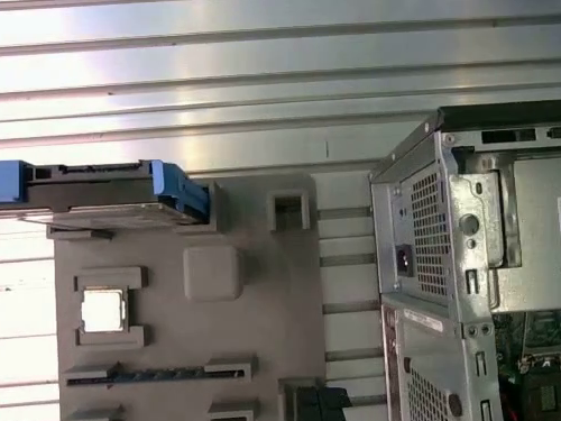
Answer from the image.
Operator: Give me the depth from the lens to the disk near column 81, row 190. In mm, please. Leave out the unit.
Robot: 223
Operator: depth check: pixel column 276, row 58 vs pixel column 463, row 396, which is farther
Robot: pixel column 276, row 58
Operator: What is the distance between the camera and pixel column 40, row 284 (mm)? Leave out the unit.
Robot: 373
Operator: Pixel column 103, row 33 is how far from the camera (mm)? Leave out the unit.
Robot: 393
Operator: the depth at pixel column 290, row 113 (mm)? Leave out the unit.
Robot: 386
